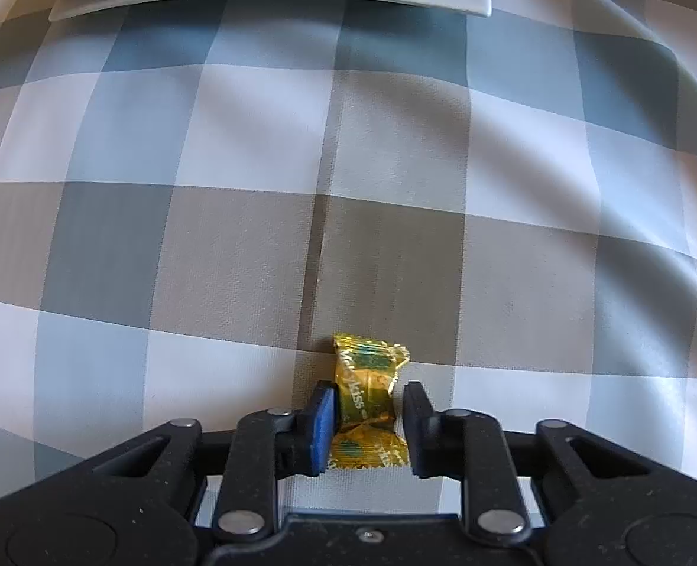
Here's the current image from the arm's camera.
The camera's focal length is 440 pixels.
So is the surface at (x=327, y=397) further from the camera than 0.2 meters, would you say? no
